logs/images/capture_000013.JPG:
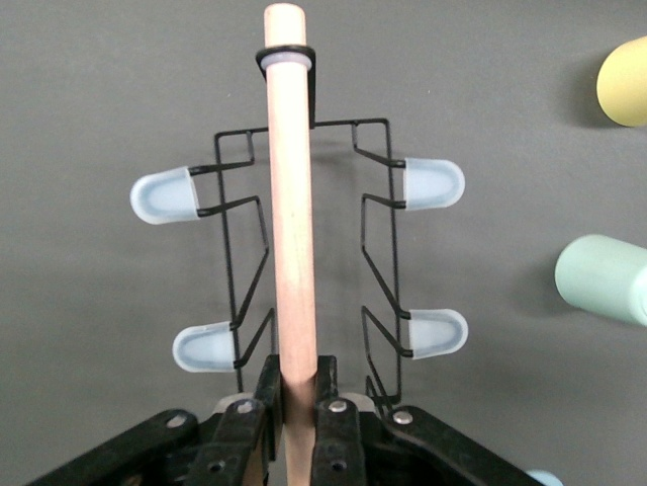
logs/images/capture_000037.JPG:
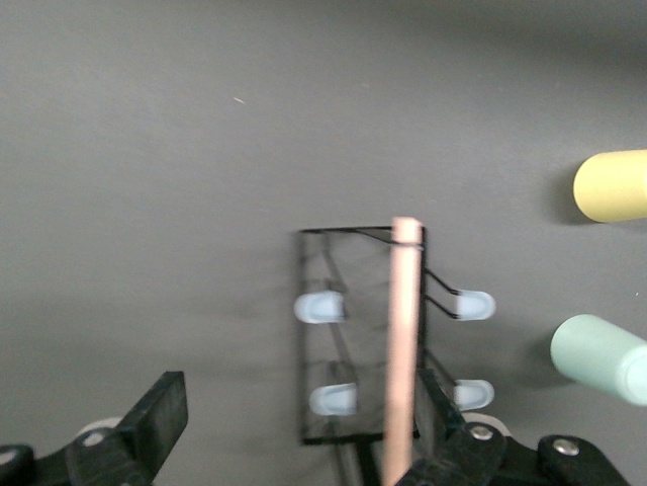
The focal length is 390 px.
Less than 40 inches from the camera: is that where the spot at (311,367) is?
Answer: Yes.
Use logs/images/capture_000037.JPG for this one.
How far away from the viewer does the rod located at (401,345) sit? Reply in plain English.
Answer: The camera is 8.9 inches from the rod located at (401,345).
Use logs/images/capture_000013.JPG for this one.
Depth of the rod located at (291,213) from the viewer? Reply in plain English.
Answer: The depth is 5.1 inches.
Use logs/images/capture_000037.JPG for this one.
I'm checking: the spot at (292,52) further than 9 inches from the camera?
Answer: Yes.
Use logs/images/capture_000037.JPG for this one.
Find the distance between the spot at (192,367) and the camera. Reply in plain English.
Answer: 16.2 inches from the camera.
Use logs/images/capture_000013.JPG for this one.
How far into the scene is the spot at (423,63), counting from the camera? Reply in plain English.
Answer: Somewhere near 13.8 inches.
